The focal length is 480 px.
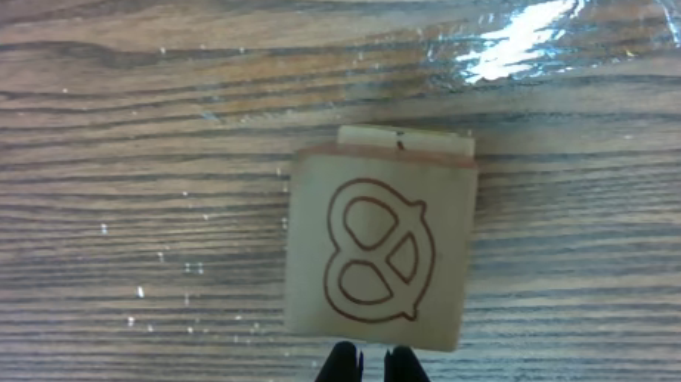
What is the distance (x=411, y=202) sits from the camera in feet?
0.246

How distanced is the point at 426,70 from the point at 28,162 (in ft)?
0.420

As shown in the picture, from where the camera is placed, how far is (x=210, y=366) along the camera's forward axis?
0.515 ft

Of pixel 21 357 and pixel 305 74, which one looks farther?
pixel 21 357

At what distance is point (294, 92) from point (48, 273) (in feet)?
0.337

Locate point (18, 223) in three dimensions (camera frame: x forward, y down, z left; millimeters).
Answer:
(165, 11, 104)

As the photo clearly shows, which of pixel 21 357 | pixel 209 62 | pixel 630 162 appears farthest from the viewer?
pixel 21 357

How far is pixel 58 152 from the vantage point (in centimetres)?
15.8

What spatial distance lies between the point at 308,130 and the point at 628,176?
8.9 centimetres

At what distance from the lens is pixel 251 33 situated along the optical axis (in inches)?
5.46

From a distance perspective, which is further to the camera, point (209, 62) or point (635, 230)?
point (209, 62)

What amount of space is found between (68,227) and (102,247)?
13 mm

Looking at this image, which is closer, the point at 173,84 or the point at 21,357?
the point at 173,84

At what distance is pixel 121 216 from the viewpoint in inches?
6.15

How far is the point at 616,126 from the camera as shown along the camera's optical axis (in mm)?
120

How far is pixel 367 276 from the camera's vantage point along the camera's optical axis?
0.077 m

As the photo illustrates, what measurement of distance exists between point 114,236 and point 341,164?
110 mm

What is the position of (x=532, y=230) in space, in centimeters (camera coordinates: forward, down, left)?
(12.8, 1.1, -5.3)

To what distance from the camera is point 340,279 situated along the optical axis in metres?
0.078

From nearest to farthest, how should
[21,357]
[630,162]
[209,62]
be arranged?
[630,162], [209,62], [21,357]

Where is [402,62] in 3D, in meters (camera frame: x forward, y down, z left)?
(0.130, -0.035, -0.017)

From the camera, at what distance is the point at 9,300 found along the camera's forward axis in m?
0.170
